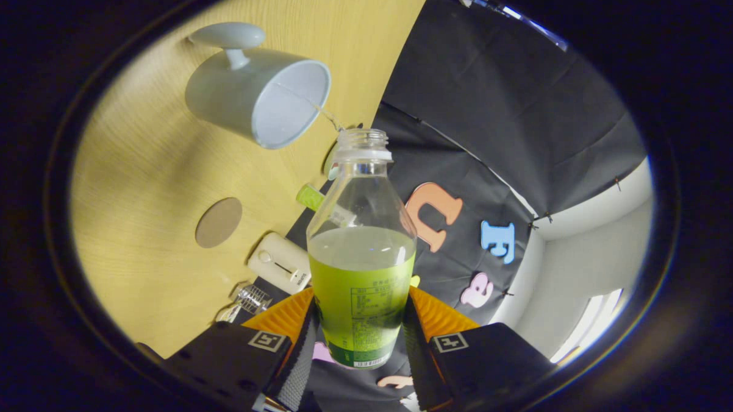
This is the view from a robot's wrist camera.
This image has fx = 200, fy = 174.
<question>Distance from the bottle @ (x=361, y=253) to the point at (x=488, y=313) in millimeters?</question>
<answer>1437 mm.</answer>
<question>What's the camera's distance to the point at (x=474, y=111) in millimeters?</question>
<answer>768 mm.</answer>
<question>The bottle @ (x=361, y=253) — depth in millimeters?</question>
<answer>87 mm.</answer>
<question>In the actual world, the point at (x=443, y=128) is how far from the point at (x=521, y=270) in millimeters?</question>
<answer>1291 mm.</answer>
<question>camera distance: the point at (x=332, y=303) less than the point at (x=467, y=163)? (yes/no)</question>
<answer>Yes.</answer>
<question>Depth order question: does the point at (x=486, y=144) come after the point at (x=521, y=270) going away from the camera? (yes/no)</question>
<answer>No.</answer>
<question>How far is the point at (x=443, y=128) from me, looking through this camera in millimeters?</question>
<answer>947 mm.</answer>
